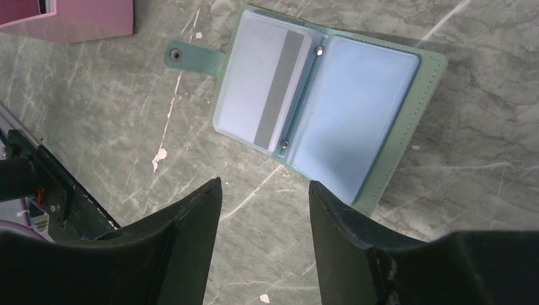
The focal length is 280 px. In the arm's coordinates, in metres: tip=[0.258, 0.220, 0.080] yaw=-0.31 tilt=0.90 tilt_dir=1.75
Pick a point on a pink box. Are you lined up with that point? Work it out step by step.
Pink box: at (82, 26)
Going straight down, the gripper lands at: (305, 170)
Gap right in the image ≈ -0.218 m
Gap up in the image ≈ 0.127 m
Image right, in the arm's axes = (cos(yaw), sin(yaw)) = (cos(-0.31), sin(-0.31)) = (0.952, -0.305)
Image up, in the arm's axes = (-sin(yaw), cos(yaw)) = (0.305, 0.952)
Move = gap right * image right + gap up * image up = -0.218 * (0.952, -0.305) + 0.127 * (0.305, 0.952) = (-0.169, 0.187) m
New position = tip + move = (0.258, 0.220) + (-0.169, 0.187) = (0.089, 0.407) m
Distance to move = sqrt((-0.169)^2 + 0.187^2) = 0.252 m
Lined up (within 0.02 m)? 0.252 >= 0.02, so no
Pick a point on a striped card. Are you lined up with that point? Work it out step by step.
Striped card: at (267, 89)
Going straight down, the gripper lands at: (305, 170)
Gap right in the image ≈ -0.030 m
Gap up in the image ≈ 0.058 m
Image right, in the arm's axes = (cos(yaw), sin(yaw)) = (cos(-0.31), sin(-0.31)) = (0.952, -0.305)
Image up, in the arm's axes = (-sin(yaw), cos(yaw)) = (0.305, 0.952)
Move = gap right * image right + gap up * image up = -0.030 * (0.952, -0.305) + 0.058 * (0.305, 0.952) = (-0.011, 0.064) m
New position = tip + move = (0.258, 0.220) + (-0.011, 0.064) = (0.247, 0.284) m
Distance to move = sqrt((-0.011)^2 + 0.064^2) = 0.065 m
Lined up (within 0.02 m)? 0.065 >= 0.02, so no
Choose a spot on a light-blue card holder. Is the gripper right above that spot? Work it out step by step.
Light-blue card holder: at (356, 108)
Going straight down, the gripper lands at: (305, 170)
Gap right in the image ≈ 0.036 m
Gap up in the image ≈ 0.042 m
Image right, in the arm's axes = (cos(yaw), sin(yaw)) = (cos(-0.31), sin(-0.31)) = (0.952, -0.305)
Image up, in the arm's axes = (-sin(yaw), cos(yaw)) = (0.305, 0.952)
Move = gap right * image right + gap up * image up = 0.036 * (0.952, -0.305) + 0.042 * (0.305, 0.952) = (0.047, 0.029) m
New position = tip + move = (0.258, 0.220) + (0.047, 0.029) = (0.305, 0.249) m
Distance to move = sqrt(0.047^2 + 0.029^2) = 0.055 m
Lined up (within 0.02 m)? 0.055 >= 0.02, so no
